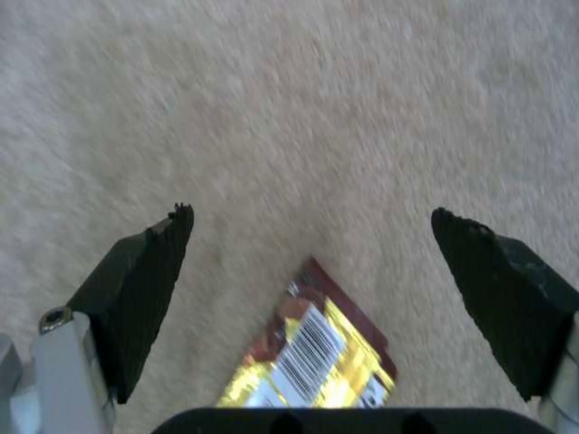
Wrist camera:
* **depth margin the spot at column 430, row 166 over the spot at column 193, row 205:** 3.2 cm
* **range to the spot at column 263, row 236:** 16.7 cm
* **the spot at column 143, row 71 depth estimate:** 17.3 cm
